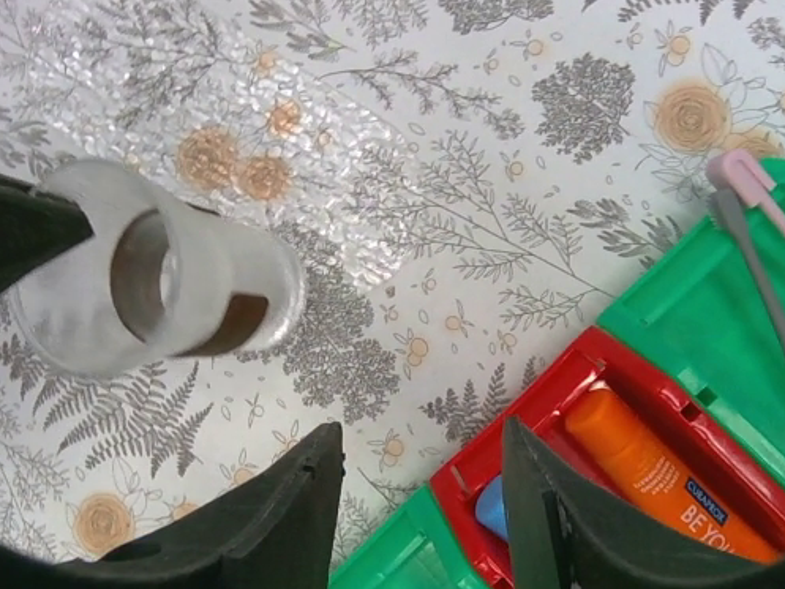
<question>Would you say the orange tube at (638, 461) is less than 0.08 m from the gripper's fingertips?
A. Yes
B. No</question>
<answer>B</answer>
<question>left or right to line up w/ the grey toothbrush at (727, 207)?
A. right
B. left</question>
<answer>A</answer>
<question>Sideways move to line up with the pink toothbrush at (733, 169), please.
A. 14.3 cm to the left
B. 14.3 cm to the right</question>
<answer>B</answer>
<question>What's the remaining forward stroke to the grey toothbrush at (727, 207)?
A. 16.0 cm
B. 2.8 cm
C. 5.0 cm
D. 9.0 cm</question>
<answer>A</answer>
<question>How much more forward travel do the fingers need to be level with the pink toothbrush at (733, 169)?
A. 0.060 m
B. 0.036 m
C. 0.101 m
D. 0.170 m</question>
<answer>D</answer>
